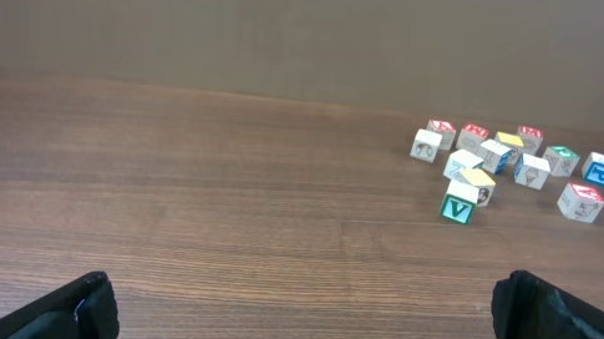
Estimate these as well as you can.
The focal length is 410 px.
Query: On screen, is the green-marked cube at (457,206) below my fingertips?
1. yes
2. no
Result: 2
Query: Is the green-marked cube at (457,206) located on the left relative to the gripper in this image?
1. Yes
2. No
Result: 2
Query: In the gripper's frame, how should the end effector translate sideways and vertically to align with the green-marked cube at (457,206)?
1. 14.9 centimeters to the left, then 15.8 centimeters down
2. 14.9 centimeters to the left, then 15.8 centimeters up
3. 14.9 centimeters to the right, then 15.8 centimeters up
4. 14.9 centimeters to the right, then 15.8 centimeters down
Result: 4
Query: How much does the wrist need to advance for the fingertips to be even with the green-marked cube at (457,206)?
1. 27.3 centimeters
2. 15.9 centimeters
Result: 1
